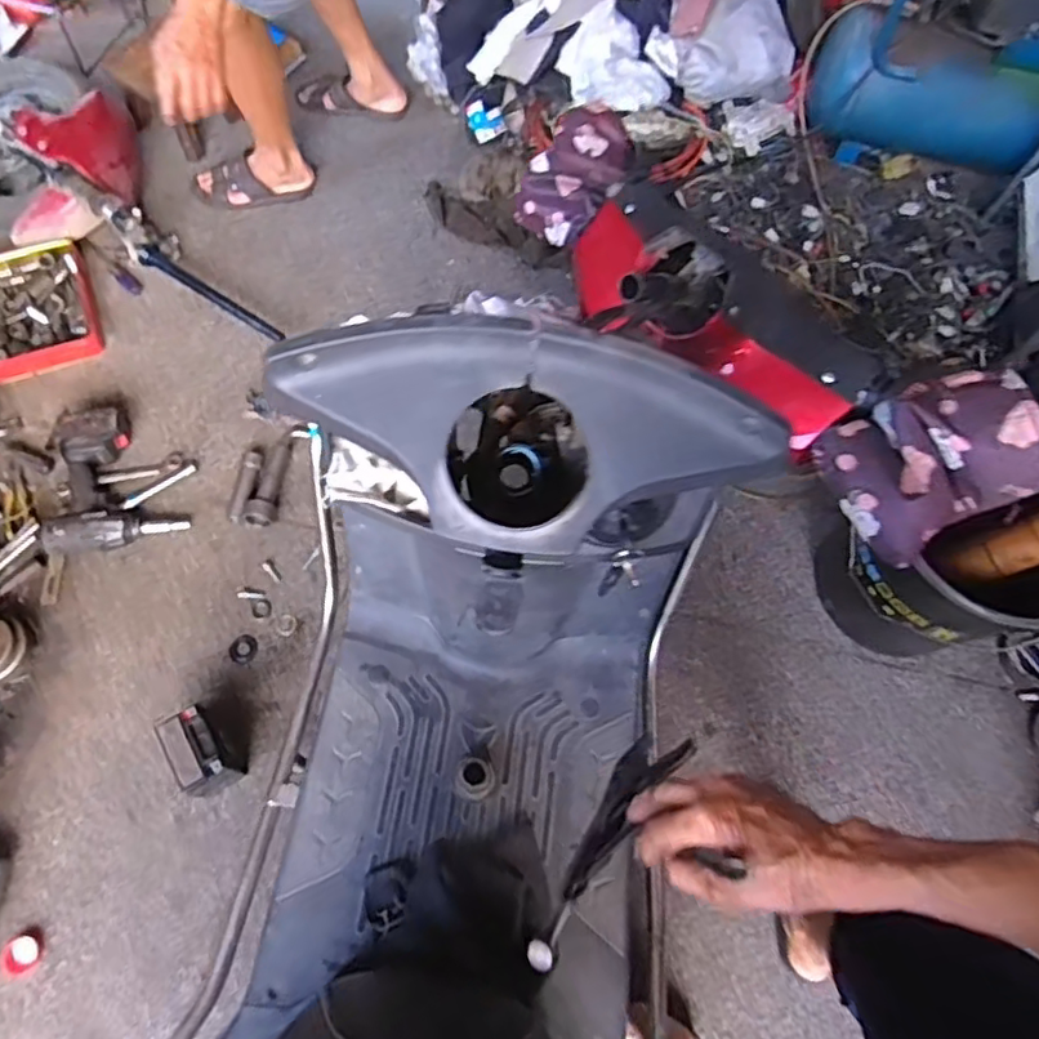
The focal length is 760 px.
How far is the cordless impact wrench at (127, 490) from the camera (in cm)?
137.7
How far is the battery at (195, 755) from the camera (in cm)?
119.1
